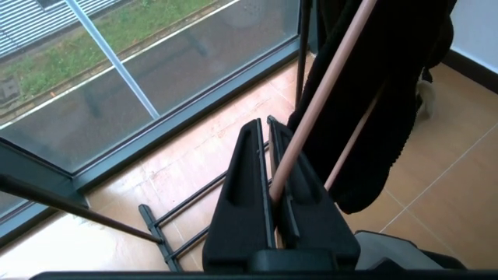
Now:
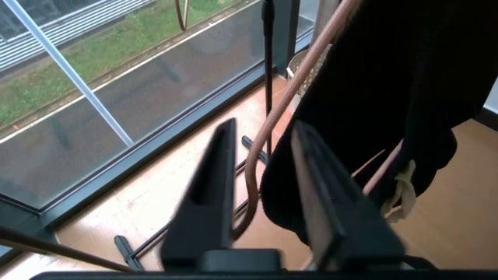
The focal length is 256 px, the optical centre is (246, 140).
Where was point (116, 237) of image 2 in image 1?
[140, 206]
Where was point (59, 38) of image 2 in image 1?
[91, 8]
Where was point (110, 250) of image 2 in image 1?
[134, 217]
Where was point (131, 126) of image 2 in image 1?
[158, 99]
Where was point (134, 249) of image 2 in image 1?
[156, 218]
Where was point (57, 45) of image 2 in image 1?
[89, 15]
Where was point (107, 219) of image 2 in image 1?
[133, 188]
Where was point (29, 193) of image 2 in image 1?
[62, 158]
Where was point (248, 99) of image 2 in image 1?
[277, 78]
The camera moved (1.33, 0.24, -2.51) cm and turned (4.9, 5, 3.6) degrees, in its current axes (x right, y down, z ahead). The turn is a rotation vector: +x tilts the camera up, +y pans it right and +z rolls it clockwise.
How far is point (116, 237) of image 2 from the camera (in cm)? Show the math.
Same point in image 1: (140, 206)
Lens distortion: small
Without the rotation = (140, 206) rotated by (-4.9, -5, -3.6) degrees = (115, 241)
Parallax in y = 241 − 237 = 4 px, too small to triangulate
Depth by eye ≈ 110.5 cm
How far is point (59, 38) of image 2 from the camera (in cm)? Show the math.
Same point in image 1: (91, 8)
Lens distortion: small
Without the rotation = (91, 8) rotated by (-4.9, -5, -3.6) degrees = (58, 38)
Parallax in x = 58 − 59 = -1 px, too small to triangulate
Depth by eye ≈ 78.5 cm
